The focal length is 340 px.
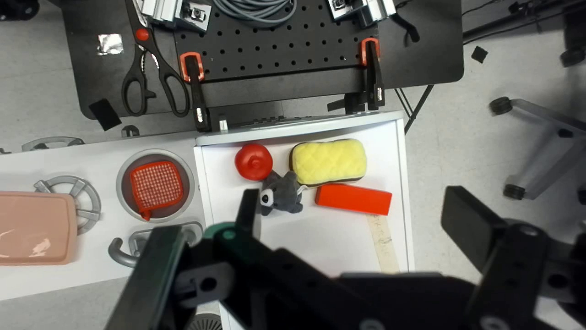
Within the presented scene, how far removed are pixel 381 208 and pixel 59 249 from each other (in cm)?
65.1

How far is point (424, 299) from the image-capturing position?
3.45 inches

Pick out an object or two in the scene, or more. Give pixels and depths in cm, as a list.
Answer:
- round grey sink basin (124, 188): 72.4 cm
- red rectangular block (353, 198): 40.5 cm
- red-and-white checked pot holder (157, 184): 75.9 cm
- yellow plush block (329, 160): 36.0 cm
- grey plush animal (286, 192): 35.1 cm

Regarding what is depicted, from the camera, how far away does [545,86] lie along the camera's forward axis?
1.44 m

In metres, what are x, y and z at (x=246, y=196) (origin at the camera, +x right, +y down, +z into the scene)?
(-0.019, 0.014, 0.144)

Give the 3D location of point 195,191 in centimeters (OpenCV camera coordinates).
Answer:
(-22.2, 6.2, 76.9)

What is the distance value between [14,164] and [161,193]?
0.28 metres

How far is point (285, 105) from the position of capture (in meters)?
1.17

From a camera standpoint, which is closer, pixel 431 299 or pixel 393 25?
pixel 431 299

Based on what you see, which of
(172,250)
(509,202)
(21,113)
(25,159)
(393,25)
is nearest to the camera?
(172,250)

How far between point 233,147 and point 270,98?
160 mm

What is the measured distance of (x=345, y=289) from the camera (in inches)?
3.16

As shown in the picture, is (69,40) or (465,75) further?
(465,75)

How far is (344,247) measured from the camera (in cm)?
42.6

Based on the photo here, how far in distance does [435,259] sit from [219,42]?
1316 millimetres

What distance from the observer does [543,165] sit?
147.2 centimetres

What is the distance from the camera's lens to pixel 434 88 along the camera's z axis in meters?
1.34

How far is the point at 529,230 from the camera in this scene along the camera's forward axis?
0.379ft
